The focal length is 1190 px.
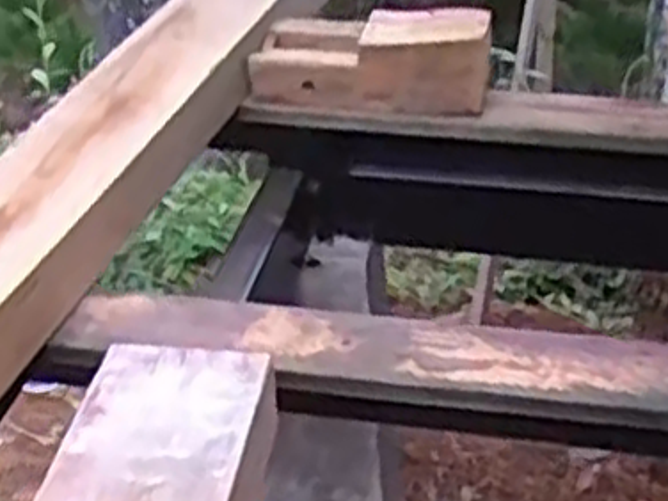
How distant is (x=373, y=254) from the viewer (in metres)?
1.514

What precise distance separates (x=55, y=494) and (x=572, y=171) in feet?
2.719

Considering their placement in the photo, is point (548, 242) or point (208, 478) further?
point (548, 242)

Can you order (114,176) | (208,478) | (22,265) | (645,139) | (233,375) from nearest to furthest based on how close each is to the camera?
(208,478) < (233,375) < (22,265) < (114,176) < (645,139)

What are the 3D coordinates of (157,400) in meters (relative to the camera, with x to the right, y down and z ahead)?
(-0.124, 0.106, 0.835)

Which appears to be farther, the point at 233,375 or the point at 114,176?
the point at 114,176

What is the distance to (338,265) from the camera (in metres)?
1.474

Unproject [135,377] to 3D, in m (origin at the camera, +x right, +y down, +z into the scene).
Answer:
(-0.143, 0.092, 0.857)

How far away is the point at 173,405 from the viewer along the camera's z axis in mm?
830

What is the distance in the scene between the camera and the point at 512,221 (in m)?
1.453

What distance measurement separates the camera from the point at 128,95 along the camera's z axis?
1236 mm

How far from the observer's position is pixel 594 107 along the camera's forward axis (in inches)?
52.79

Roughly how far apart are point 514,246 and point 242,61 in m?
0.400

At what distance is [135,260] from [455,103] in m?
1.590

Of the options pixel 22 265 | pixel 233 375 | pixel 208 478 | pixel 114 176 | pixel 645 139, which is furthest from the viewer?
pixel 645 139

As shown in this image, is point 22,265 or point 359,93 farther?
point 359,93

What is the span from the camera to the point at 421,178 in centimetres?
142.6

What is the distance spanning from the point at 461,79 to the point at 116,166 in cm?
43.6

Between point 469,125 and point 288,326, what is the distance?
0.460 metres

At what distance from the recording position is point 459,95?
136.5cm

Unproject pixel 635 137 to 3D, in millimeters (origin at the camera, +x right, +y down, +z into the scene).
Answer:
(338, -126, 1337)

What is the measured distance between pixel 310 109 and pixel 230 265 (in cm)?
20.5

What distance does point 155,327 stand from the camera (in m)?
1.021
